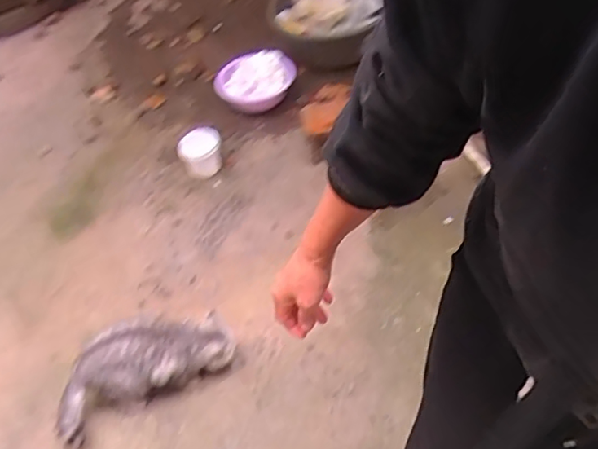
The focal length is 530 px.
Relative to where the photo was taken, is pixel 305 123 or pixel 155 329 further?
pixel 305 123

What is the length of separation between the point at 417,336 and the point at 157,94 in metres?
1.293

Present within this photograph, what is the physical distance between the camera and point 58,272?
5.070ft

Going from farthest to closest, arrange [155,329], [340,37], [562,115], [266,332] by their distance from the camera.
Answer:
[340,37] → [266,332] → [155,329] → [562,115]

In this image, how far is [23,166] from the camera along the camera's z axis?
1.803 meters

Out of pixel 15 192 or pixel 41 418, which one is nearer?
pixel 41 418

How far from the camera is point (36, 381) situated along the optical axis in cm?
138.1

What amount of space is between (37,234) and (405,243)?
111.8 centimetres

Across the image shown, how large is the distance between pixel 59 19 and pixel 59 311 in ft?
4.319

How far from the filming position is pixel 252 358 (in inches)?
55.32

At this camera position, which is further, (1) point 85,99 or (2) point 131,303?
(1) point 85,99

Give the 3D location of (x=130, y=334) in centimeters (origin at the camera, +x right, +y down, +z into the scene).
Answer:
(-38.7, 25.3, 122.8)

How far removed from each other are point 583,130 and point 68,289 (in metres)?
1.516

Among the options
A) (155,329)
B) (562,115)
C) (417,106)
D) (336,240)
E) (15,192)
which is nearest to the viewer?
(562,115)

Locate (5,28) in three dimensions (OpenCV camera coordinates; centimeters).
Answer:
(-114.7, -76.7, 205.9)

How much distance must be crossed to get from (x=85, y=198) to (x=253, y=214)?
56.0cm

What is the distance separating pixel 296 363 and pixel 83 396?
0.519 m

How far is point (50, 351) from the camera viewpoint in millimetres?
1431

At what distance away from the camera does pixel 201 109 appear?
1951 mm

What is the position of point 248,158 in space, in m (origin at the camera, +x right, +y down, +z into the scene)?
(-0.171, -0.224, 1.811)

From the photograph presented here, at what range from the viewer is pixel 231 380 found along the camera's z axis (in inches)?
53.78

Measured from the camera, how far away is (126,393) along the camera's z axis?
128.6cm

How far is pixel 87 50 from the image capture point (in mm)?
2102
